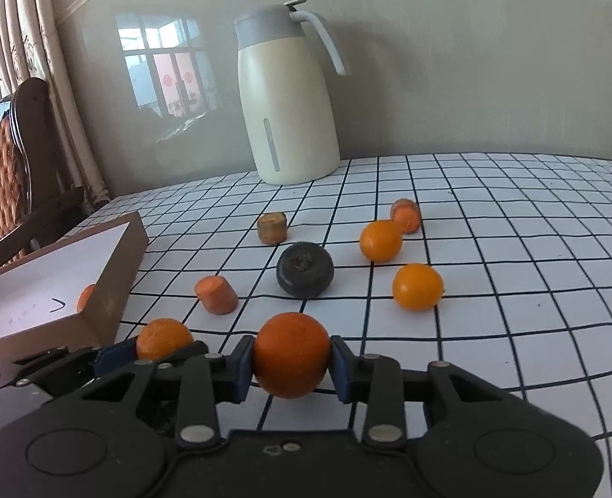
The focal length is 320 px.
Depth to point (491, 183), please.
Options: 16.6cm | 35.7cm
35.7cm
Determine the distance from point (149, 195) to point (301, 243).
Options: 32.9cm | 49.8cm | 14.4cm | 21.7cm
49.8cm
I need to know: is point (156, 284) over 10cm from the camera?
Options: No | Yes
Yes
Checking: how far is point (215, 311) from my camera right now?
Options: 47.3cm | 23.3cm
23.3cm
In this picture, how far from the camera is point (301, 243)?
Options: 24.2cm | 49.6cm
24.2cm
